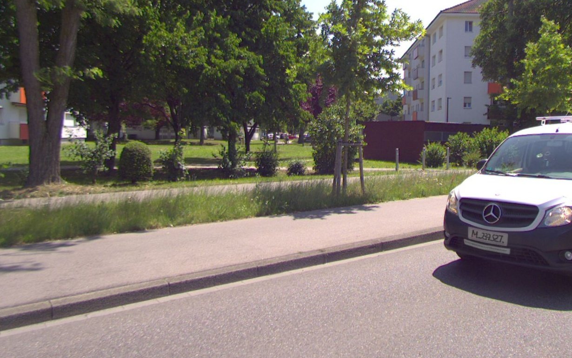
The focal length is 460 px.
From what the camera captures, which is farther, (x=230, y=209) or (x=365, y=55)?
(x=365, y=55)

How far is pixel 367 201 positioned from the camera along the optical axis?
9716 millimetres

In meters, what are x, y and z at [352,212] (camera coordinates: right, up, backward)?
(1.23, -0.59, -8.49)

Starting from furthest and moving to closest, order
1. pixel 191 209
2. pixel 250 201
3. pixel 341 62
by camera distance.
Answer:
1. pixel 341 62
2. pixel 250 201
3. pixel 191 209

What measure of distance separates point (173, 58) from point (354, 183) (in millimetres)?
7244

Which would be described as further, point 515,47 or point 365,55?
point 515,47

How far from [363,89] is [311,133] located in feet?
23.7

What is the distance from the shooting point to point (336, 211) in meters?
8.54

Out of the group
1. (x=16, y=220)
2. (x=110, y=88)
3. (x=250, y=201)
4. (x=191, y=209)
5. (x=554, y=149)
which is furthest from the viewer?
(x=110, y=88)

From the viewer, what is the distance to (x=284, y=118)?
1720cm

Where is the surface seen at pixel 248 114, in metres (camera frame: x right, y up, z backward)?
(-1.38, 2.30, -17.20)

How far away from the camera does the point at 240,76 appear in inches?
675

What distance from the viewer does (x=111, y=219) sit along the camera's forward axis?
23.5 feet

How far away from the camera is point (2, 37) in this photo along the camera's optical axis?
13.8 m

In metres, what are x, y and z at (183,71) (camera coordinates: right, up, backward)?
(-3.38, 3.45, -15.49)

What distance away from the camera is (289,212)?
8493 mm

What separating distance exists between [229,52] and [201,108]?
230 centimetres

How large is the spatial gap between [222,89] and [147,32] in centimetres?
426

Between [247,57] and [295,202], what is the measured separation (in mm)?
9027

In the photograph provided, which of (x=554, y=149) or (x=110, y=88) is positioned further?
(x=110, y=88)

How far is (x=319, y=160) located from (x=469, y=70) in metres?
36.4

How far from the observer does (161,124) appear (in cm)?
3052

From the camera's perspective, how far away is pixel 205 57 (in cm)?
1546
